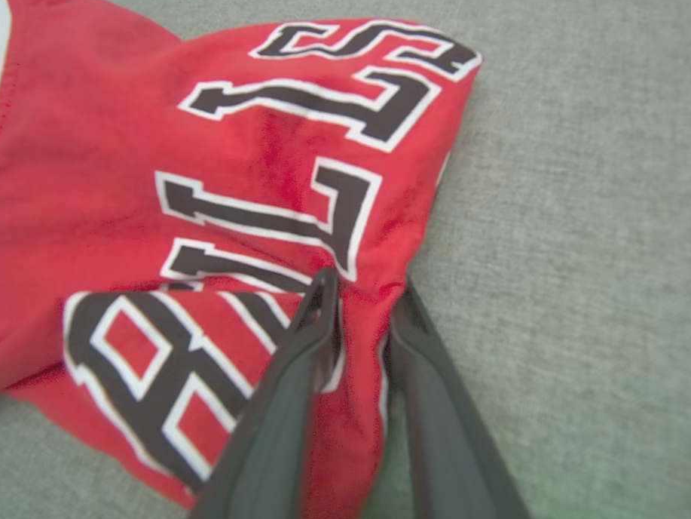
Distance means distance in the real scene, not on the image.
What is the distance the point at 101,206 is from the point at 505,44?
14.2 cm

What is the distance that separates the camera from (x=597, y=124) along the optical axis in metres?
0.11

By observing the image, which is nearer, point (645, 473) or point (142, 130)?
point (645, 473)

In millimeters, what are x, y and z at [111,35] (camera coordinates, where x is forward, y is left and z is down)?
(120, 75, -72)

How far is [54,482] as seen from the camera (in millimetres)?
90

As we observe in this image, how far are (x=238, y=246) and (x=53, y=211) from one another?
0.05 meters

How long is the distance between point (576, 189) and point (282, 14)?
0.14m

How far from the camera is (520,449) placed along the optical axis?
7.4 cm

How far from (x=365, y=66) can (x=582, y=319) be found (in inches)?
3.31

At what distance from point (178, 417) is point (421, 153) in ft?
0.25

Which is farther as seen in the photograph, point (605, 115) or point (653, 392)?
point (605, 115)

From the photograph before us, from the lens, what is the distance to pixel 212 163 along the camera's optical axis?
0.313 feet

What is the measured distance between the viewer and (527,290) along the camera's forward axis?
0.284ft

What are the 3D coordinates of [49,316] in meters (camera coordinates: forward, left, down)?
(0.092, 0.072, 0.014)

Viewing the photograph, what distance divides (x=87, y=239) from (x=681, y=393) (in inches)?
5.80

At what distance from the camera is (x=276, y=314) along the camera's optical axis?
0.286ft

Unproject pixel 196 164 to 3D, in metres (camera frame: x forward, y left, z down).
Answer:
(0.096, 0.038, -0.024)

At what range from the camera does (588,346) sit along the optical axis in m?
0.08

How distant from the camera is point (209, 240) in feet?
0.33

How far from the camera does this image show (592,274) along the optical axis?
0.280 ft

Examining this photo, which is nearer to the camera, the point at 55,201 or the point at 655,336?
the point at 655,336
